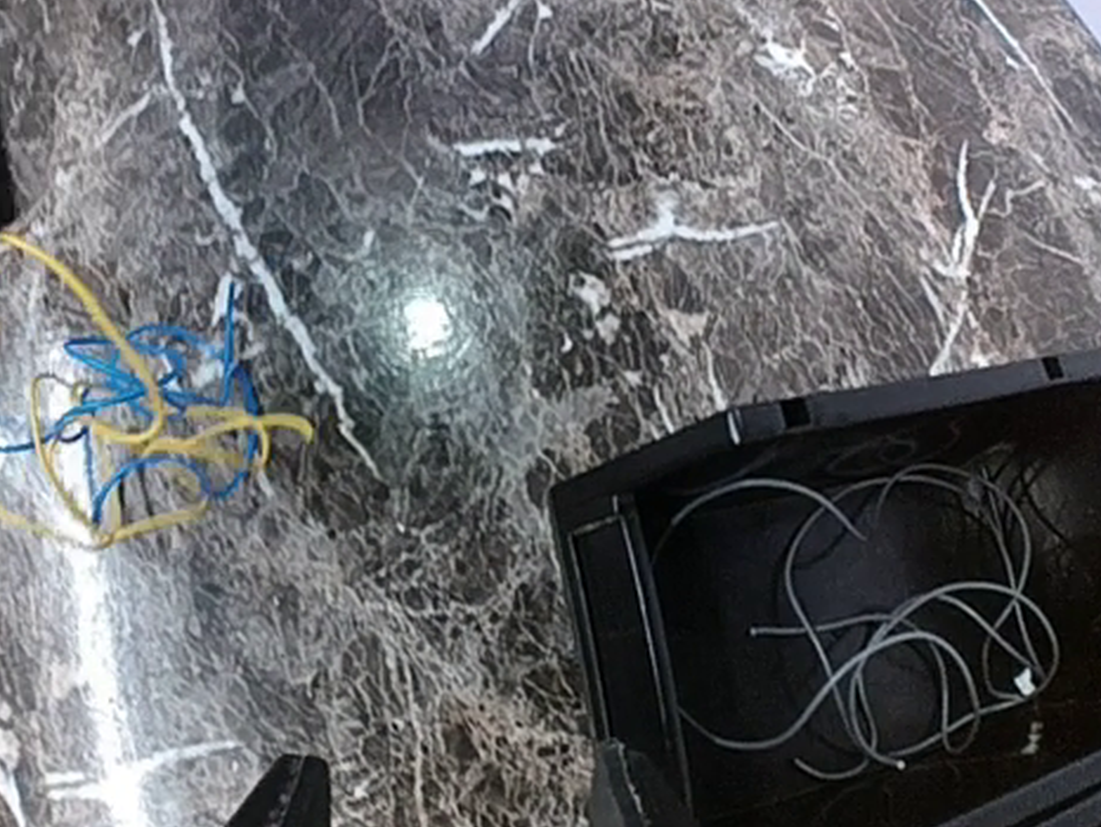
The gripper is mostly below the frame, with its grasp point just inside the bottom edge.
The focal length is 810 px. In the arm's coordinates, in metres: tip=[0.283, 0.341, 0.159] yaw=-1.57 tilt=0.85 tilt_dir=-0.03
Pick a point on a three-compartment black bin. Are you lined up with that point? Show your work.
Three-compartment black bin: at (681, 532)
Spot straight below the gripper: (449, 741)
Gap right in the image ≈ 0.074 m
Gap up in the image ≈ 0.063 m
Image right, in the arm's axes = (cos(yaw), sin(yaw)) = (cos(-1.57), sin(-1.57)) = (0.001, -1.000)
Image up, in the arm's axes = (-sin(yaw), cos(yaw)) = (1.000, 0.001)
Move = gap right · image right + gap up · image up = 0.074 · (0.001, -1.000) + 0.063 · (1.000, 0.001) = (0.063, -0.074) m
Goal = tip + move = (0.283, 0.341) + (0.063, -0.074) = (0.346, 0.267) m
Distance to move = √(0.063² + (-0.074)²) = 0.097 m
Lined up (within 0.02 m)? 0.097 ≥ 0.02, so no
